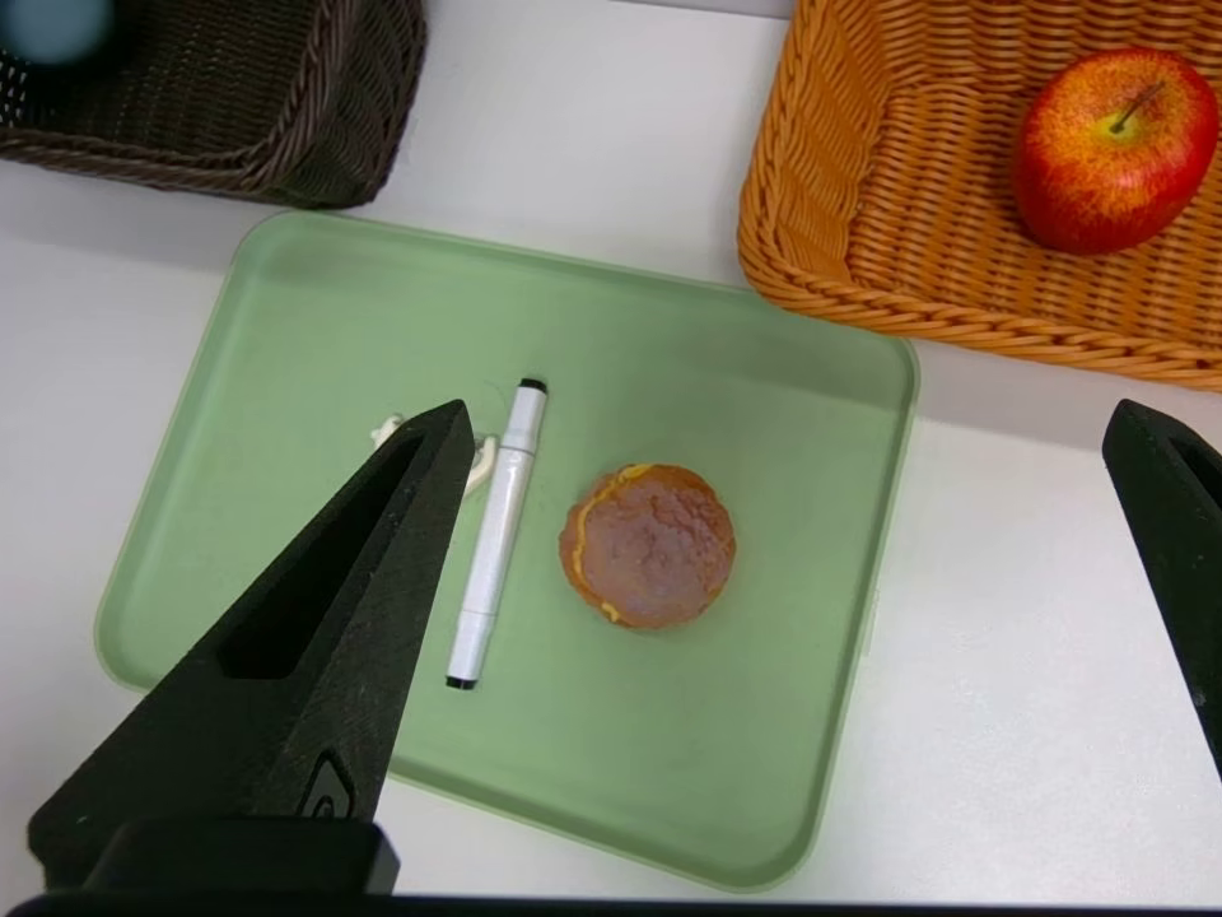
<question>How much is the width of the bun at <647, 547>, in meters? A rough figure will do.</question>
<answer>about 0.07 meters</answer>
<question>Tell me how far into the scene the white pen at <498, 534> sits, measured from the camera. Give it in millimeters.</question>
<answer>about 402 millimeters</answer>
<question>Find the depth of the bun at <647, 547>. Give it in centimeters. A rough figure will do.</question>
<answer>about 34 centimeters</answer>
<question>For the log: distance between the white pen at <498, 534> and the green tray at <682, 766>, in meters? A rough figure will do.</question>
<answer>about 0.14 meters</answer>
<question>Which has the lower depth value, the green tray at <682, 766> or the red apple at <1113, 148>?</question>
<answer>the red apple</answer>
